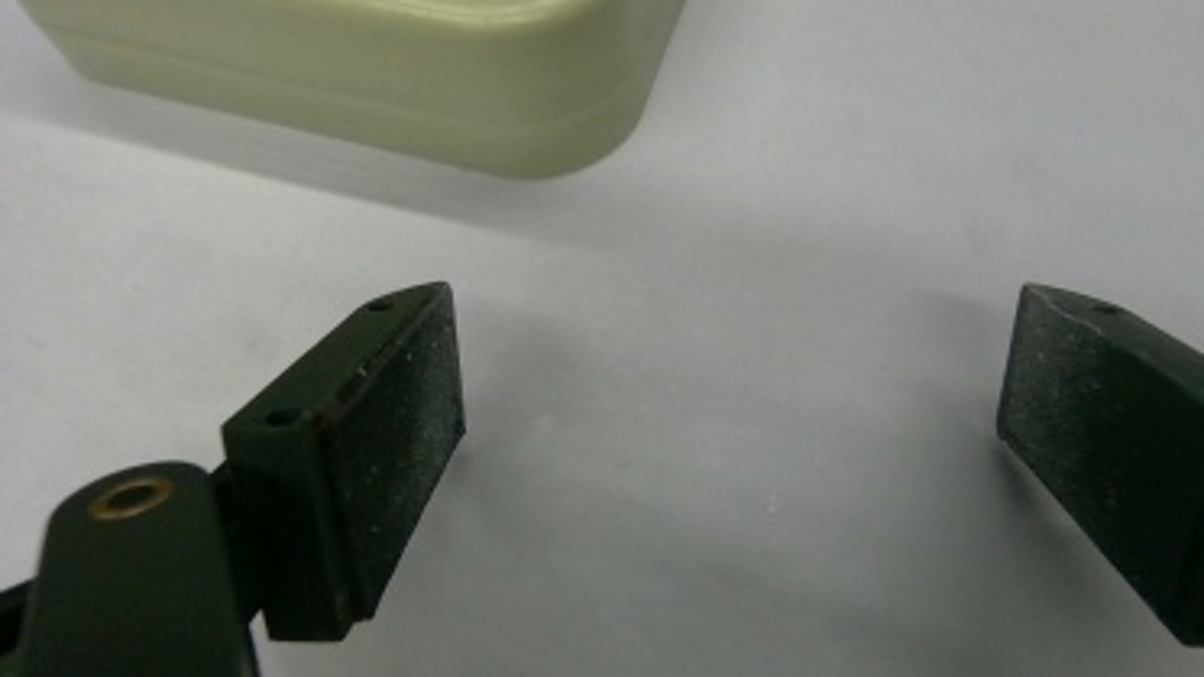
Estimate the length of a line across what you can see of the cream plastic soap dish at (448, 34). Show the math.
Actual size ≈ 11.4 cm
Edges: (56, 43), (665, 43)
Size in the image = 665 - 56 = 609 px
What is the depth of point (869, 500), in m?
0.100
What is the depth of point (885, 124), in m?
0.132
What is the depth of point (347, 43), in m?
0.109
